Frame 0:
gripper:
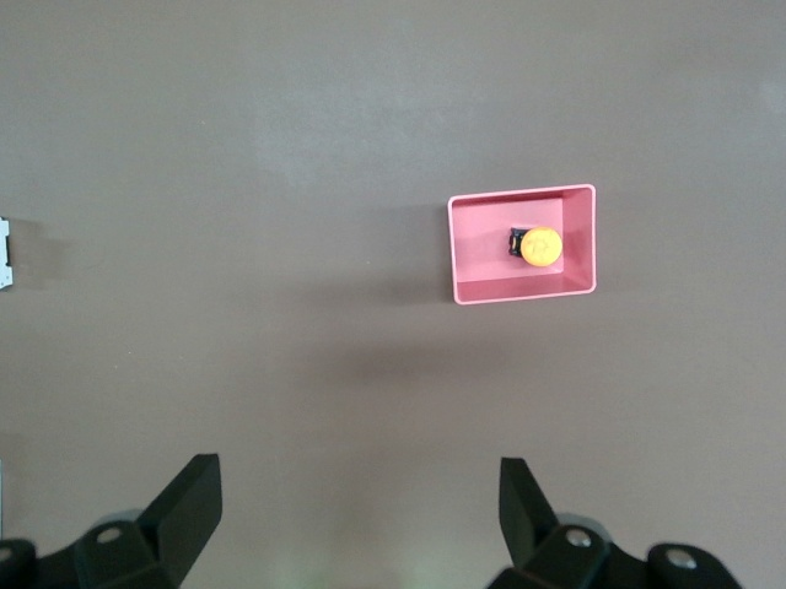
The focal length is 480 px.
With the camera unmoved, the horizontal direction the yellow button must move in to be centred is left.
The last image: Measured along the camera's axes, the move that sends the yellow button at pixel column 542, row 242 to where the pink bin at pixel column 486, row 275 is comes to 1.4 inches to the left, 1.1 inches down and 3.5 inches forward.
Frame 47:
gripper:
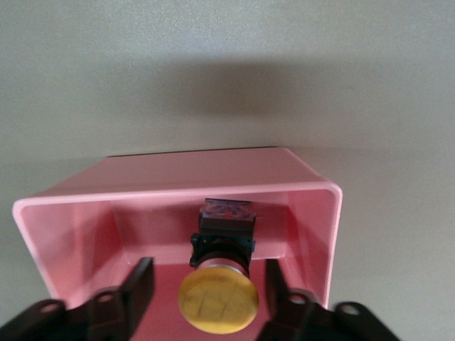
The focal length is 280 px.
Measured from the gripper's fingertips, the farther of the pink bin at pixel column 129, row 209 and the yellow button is the pink bin.
